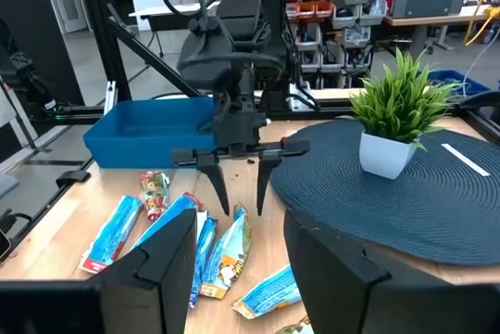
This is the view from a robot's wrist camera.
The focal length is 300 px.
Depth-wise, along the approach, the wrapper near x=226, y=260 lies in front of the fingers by 195mm.
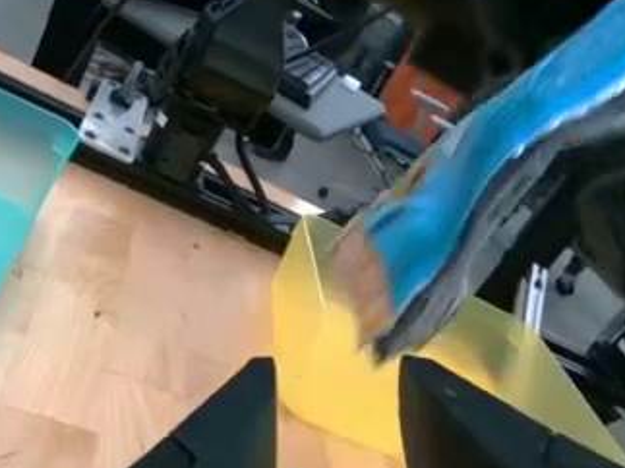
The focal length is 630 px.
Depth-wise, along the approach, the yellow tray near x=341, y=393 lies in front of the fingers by 238mm.
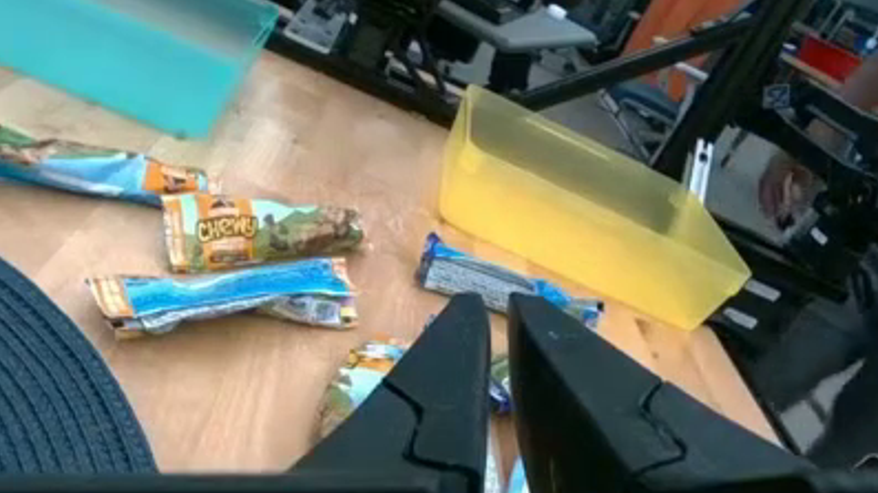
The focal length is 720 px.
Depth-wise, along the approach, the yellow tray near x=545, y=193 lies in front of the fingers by 410mm.
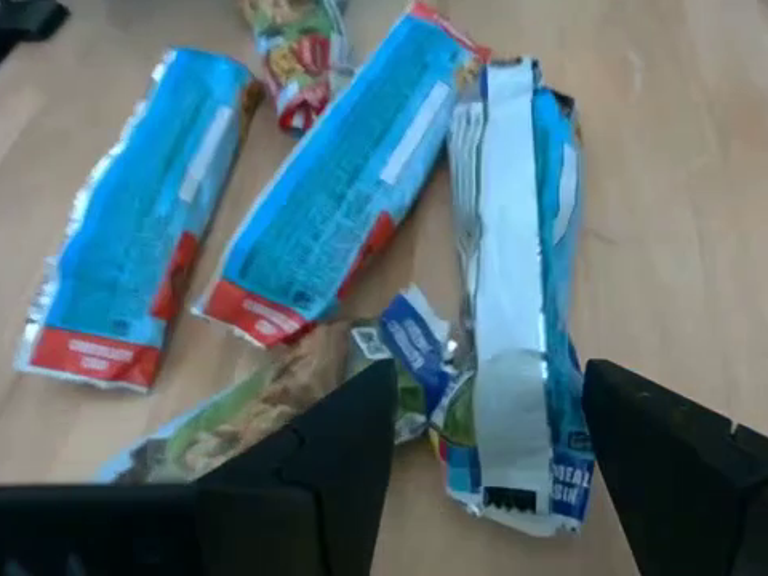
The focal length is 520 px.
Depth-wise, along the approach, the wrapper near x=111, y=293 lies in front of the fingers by 43mm.
